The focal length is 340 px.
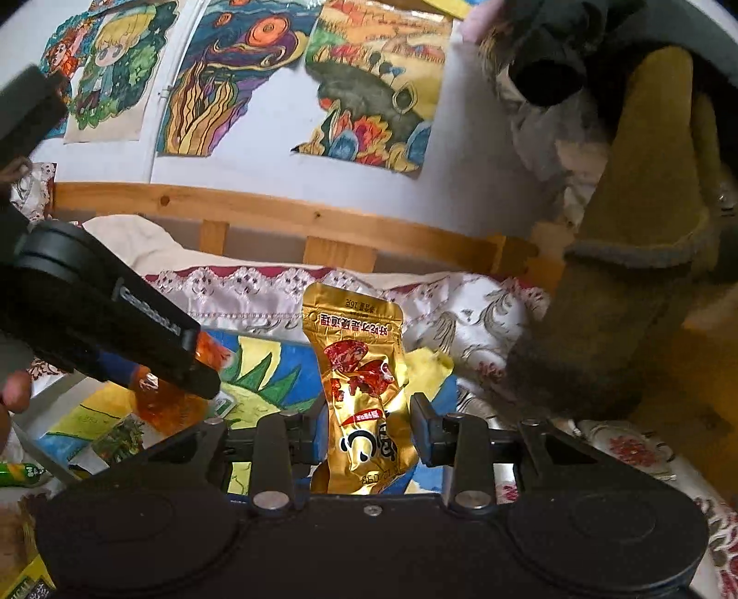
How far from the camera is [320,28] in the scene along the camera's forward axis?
1.596ft

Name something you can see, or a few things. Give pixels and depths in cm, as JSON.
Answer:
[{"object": "olive-clad bulk", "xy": [636, 286], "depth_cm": 18.8}, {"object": "crinkled gold snack pouch", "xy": [364, 368], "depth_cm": 14.7}]

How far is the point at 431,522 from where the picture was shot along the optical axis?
0.167 ft

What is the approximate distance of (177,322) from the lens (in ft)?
0.379

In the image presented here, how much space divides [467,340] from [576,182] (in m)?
0.240

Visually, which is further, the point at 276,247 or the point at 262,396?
the point at 276,247

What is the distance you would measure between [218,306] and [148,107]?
19.17 inches

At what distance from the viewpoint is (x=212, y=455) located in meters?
0.069

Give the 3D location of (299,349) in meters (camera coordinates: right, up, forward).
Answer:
(-0.081, -0.033, 0.372)

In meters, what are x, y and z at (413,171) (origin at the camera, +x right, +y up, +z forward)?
(0.075, 0.273, 0.596)

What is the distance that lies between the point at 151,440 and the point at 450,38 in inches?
30.80

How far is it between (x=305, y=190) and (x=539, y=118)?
16.37 inches

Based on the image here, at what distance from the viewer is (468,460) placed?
72 millimetres

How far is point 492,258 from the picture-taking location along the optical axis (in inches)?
23.25

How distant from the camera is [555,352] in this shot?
8.84 inches

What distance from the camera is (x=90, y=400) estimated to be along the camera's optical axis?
0.256 metres

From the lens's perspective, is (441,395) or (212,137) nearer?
(441,395)
